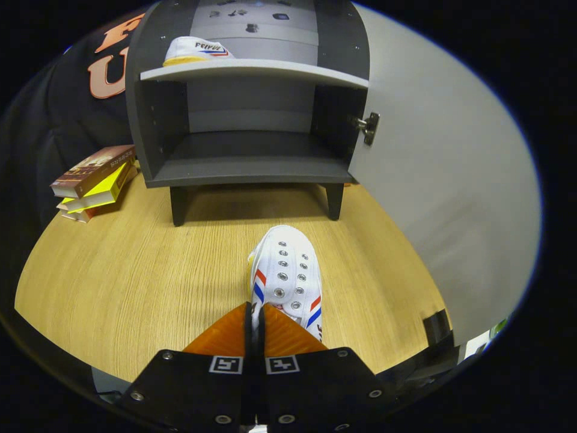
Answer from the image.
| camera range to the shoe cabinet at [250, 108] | 16.3 inches |
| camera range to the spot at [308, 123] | 18.7 inches |
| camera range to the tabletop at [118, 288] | 8.0 inches |
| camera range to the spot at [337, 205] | 15.2 inches |
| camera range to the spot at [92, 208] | 11.6 inches |
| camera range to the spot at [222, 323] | 4.1 inches |
